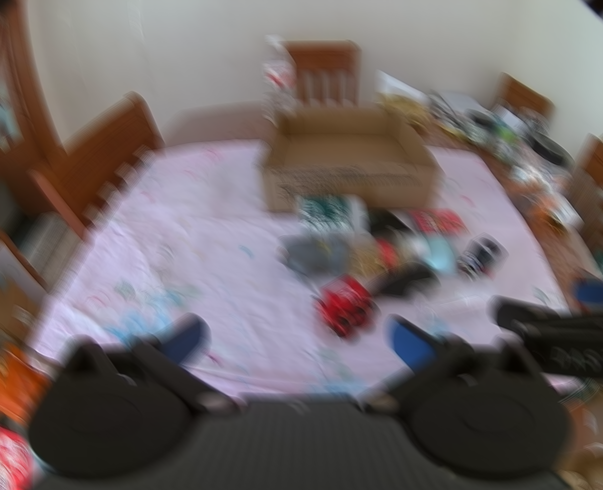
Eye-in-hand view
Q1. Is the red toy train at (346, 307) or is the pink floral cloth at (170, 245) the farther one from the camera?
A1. The pink floral cloth.

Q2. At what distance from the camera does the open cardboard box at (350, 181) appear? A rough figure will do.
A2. About 356 mm.

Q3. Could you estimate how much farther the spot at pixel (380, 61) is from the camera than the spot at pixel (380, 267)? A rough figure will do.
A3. About 841 mm.

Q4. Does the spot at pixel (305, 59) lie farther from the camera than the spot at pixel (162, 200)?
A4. Yes.

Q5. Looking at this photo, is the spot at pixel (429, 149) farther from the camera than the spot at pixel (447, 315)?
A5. Yes.

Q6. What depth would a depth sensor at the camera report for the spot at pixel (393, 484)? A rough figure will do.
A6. About 34 mm.

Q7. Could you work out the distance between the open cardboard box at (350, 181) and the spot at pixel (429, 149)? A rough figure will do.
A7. About 328 mm.

